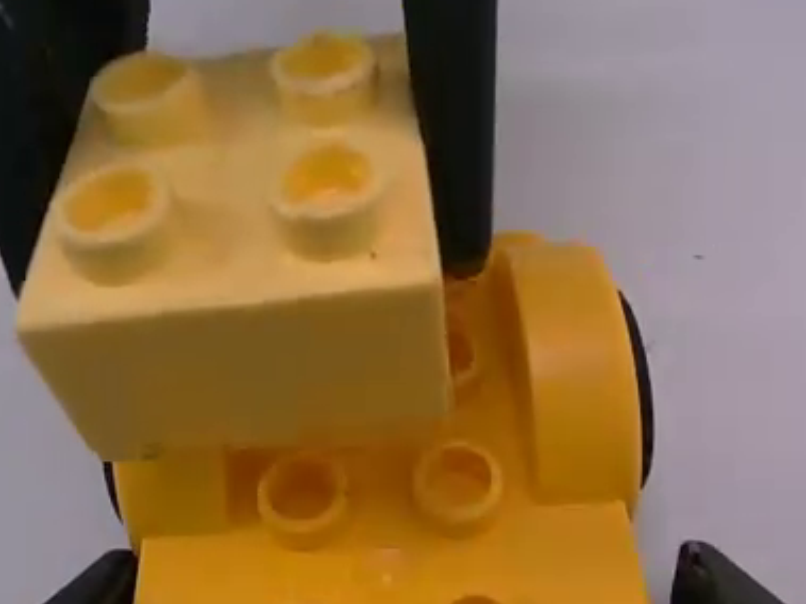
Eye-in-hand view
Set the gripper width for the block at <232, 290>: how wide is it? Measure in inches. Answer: 1.3 inches.
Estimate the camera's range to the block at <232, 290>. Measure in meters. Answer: 0.065 meters.
